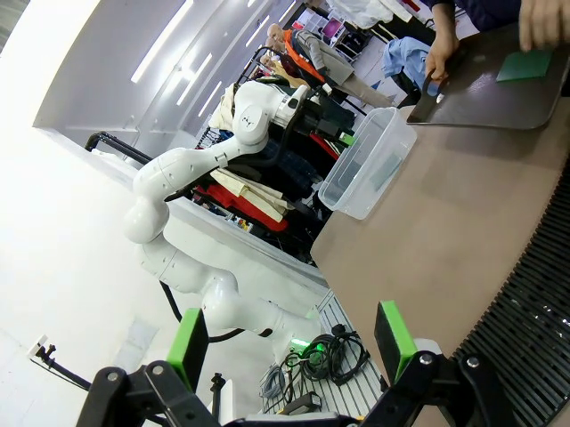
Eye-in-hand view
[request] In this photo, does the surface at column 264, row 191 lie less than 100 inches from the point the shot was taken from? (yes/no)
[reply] yes
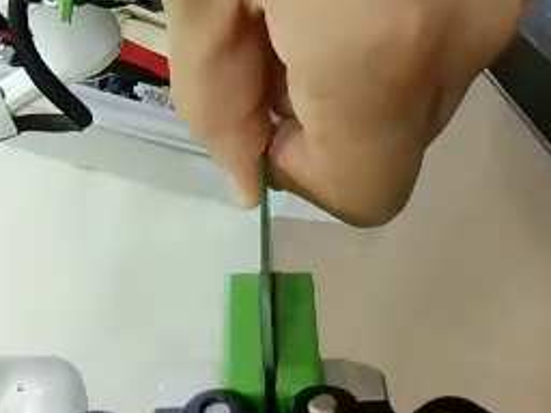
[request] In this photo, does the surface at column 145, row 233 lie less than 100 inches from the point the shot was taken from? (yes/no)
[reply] yes
